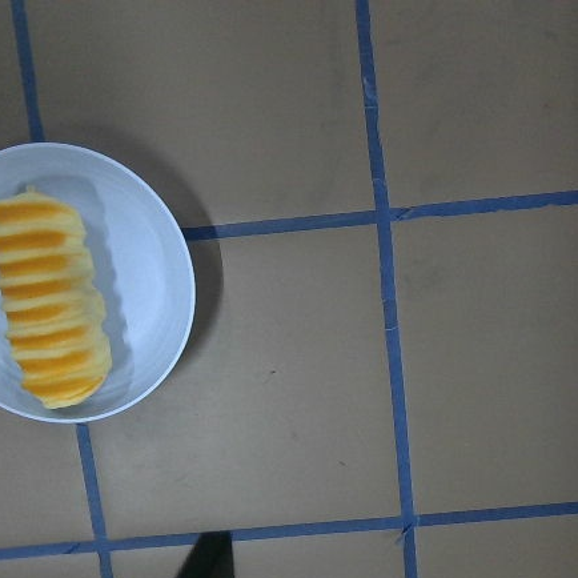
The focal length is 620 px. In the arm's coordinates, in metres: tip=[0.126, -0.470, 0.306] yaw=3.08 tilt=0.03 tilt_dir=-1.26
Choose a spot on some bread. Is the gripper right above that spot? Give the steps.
Bread: at (53, 306)
Going straight down, the gripper lands at: (393, 362)
Gap right in the picture: about -0.233 m
Gap up in the picture: about 0.051 m
Picture right, in the arm's axes = (cos(yaw), sin(yaw)) = (cos(3.08), sin(3.08)) = (-0.998, 0.062)
Picture up, in the arm's axes = (-sin(yaw), cos(yaw)) = (-0.062, -0.998)
Move = gap right * picture right + gap up * picture up = -0.233 * (-0.998, 0.062) + 0.051 * (-0.062, -0.998) = (0.229, -0.065) m
Target = tip + move = (0.126, -0.470) + (0.229, -0.065) = (0.355, -0.535) m
Length of the move = sqrt(0.229^2 + (-0.065)^2) = 0.238 m
Lined up (within 0.02 m)? 0.238 >= 0.02, so no
